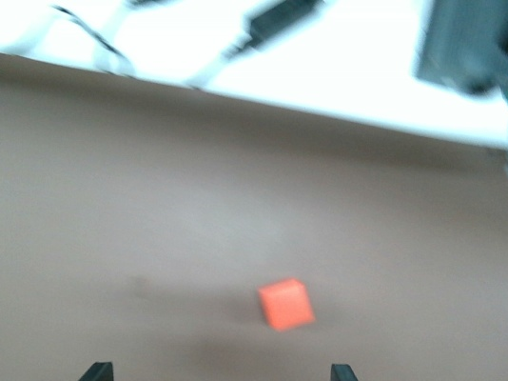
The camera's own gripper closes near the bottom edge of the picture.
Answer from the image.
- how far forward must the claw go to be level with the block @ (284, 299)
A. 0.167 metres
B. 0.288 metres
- B
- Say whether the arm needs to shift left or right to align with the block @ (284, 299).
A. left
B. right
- B
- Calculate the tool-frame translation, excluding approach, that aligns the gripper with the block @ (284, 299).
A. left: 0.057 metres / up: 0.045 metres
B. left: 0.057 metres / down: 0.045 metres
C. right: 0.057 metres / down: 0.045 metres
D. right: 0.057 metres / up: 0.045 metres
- C
